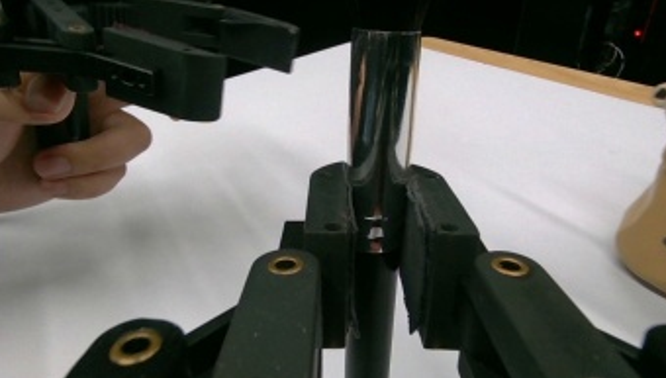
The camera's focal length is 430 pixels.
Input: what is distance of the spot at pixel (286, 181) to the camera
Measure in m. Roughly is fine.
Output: about 0.32m
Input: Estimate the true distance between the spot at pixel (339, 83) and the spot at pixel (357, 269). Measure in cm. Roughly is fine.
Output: about 41cm
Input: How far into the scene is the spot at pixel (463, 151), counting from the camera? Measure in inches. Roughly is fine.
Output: about 13in
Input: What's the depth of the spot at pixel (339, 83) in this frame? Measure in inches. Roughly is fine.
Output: about 19in
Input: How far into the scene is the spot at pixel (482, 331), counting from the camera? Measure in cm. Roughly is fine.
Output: about 7cm
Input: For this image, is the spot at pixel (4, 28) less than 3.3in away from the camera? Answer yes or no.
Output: no
